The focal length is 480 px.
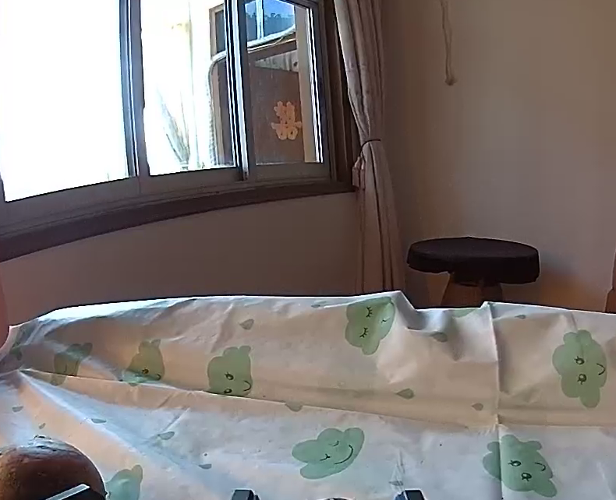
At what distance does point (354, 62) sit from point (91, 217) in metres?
1.487

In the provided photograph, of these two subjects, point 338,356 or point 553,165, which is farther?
point 553,165

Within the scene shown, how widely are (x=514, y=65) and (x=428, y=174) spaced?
2.529ft

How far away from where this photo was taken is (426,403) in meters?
0.330

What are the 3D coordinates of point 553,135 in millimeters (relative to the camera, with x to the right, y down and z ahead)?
(1177, -637, 2117)

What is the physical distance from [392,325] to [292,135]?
79.42 inches

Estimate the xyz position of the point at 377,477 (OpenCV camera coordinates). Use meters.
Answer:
(0.042, 0.132, 0.257)

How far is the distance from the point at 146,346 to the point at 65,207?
1086 mm

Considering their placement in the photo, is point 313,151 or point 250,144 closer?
point 250,144

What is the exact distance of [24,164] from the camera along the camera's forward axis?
1.241 m

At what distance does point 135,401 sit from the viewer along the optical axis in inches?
14.81

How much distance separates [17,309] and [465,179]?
2.109m

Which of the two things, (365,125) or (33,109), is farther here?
(365,125)

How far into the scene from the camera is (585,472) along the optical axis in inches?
9.30

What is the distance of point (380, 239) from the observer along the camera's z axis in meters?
2.373

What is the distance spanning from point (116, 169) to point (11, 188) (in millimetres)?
390

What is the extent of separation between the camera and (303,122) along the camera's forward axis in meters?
2.365

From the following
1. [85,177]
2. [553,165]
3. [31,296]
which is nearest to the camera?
[31,296]

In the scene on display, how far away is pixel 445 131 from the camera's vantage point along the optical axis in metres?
2.435

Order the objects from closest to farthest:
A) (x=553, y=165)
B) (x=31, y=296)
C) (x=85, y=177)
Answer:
1. (x=31, y=296)
2. (x=85, y=177)
3. (x=553, y=165)

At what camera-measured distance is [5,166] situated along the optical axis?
3.889 feet

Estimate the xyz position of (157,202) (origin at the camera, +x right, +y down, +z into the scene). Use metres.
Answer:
(-0.493, -0.174, 1.538)

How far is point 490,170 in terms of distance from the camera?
233.0 centimetres
